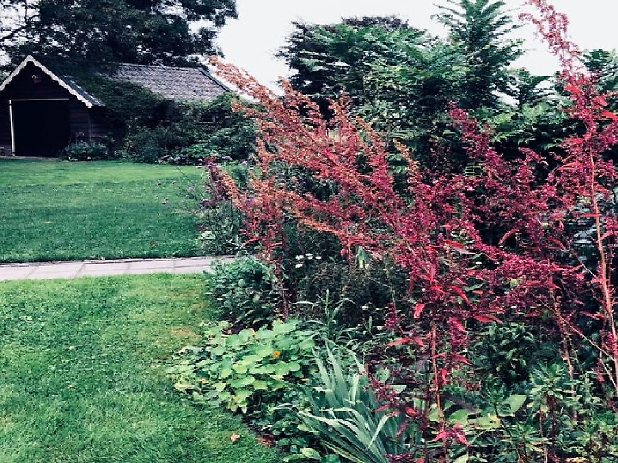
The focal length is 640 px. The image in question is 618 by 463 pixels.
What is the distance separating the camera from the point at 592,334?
3.37 meters

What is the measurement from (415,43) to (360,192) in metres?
4.42

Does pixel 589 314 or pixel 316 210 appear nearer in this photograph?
pixel 589 314

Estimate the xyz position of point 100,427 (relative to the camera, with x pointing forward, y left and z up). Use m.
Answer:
(3.39, 1.09, -1.03)

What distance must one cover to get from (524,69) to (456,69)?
91cm

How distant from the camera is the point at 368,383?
3.09m

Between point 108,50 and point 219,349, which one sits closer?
point 219,349

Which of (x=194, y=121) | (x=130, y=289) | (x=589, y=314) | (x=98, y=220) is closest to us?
(x=589, y=314)

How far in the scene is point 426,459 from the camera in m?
2.43

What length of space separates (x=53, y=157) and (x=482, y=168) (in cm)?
2048

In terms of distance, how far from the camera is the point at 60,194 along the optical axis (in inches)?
483

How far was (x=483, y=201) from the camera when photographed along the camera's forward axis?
5.59 metres

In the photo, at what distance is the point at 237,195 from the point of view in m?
5.09

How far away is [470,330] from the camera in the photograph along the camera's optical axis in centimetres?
378

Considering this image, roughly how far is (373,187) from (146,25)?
91.3 feet

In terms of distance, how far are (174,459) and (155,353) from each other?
4.50 feet

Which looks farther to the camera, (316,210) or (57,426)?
(316,210)

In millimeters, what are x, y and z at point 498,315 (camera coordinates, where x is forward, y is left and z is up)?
(3467, -1032, -457)

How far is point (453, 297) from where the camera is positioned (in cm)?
230

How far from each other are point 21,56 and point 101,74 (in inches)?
118

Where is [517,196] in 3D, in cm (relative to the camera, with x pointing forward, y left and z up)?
(257, -84, 14)

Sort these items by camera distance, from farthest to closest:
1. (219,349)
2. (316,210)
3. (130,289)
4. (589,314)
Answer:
(130,289) → (316,210) → (219,349) → (589,314)

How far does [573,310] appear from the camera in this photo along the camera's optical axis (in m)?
2.75
